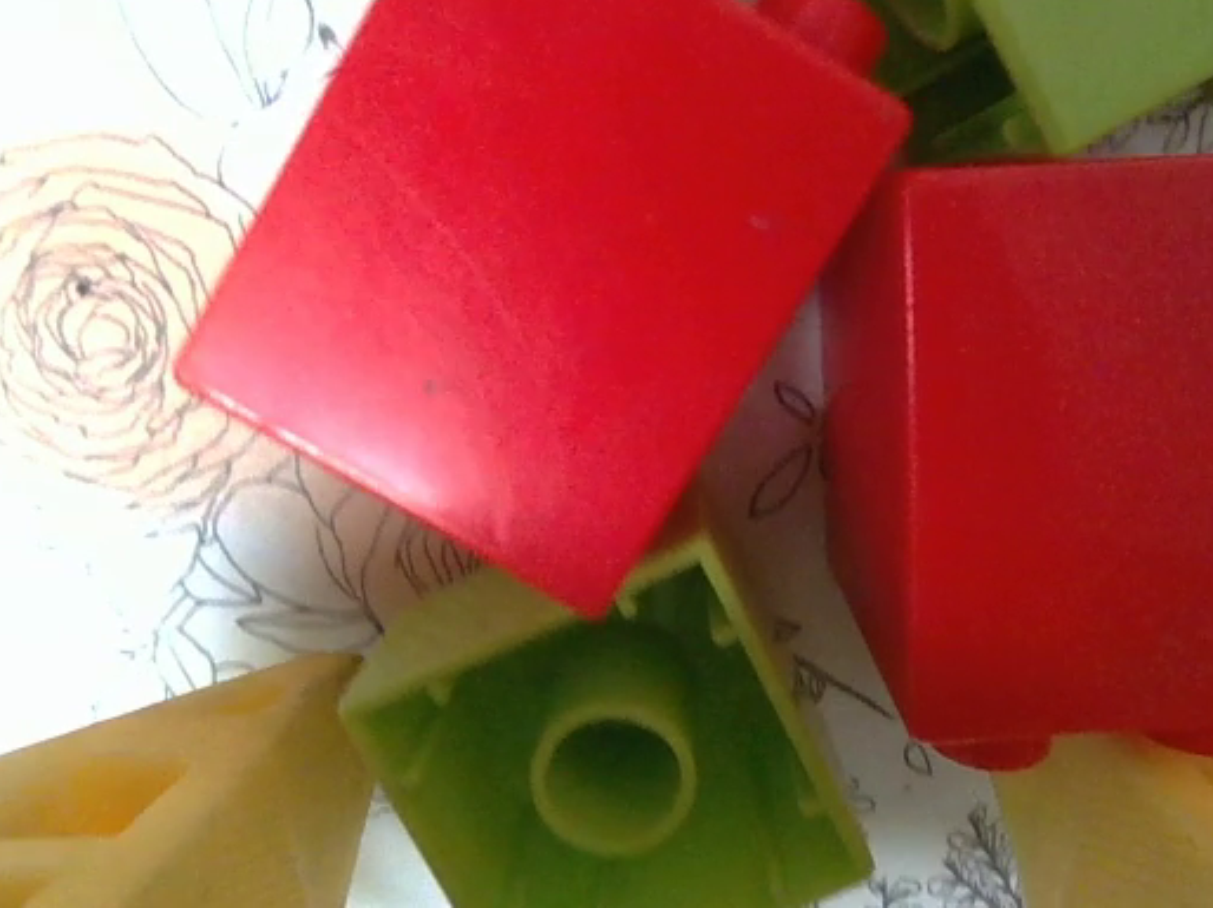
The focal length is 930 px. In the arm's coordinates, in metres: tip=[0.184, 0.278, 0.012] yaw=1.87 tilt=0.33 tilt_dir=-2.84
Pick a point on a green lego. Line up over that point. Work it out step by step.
Green lego: pixel (624, 760)
Where the gripper would land: (681, 692)
Offset right in the picture ≈ -0.005 m
Offset up in the picture ≈ 0.001 m
Picture right, in the arm's axes = (cos(yaw), sin(yaw)) = (cos(1.87), sin(1.87)) = (-0.295, 0.956)
Picture up, in the arm's axes = (-sin(yaw), cos(yaw)) = (-0.956, -0.295)
Move = offset right × picture right + offset up × picture up = -0.005 × (-0.295, 0.956) + 0.001 × (-0.956, -0.295) = (0.001, -0.005) m
New position = tip + move = (0.184, 0.278) + (0.001, -0.005) = (0.185, 0.273) m
Distance to move = √(0.001² + (-0.005)²) = 0.005 m
Lined up to begin with (within 0.02 m)? 0.005 < 0.02, so yes
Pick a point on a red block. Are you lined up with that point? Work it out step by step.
Red block: pixel (565, 194)
Where the gripper would land: (681, 692)
Offset right in the picture ≈ -0.006 m
Offset up in the picture ≈ 0.049 m
Picture right, in the arm's axes = (cos(yaw), sin(yaw)) = (cos(1.87), sin(1.87)) = (-0.295, 0.956)
Picture up, in the arm's axes = (-sin(yaw), cos(yaw)) = (-0.956, -0.295)
Move = offset right × picture right + offset up × picture up = -0.006 × (-0.295, 0.956) + 0.049 × (-0.956, -0.295) = (-0.045, -0.020) m
New position = tip + move = (0.184, 0.278) + (-0.045, -0.020) = (0.139, 0.258) m
Distance to move = √((-0.045)² + (-0.020)²) = 0.049 m
Lined up (within 0.02 m)? 0.049 ≥ 0.02, so no
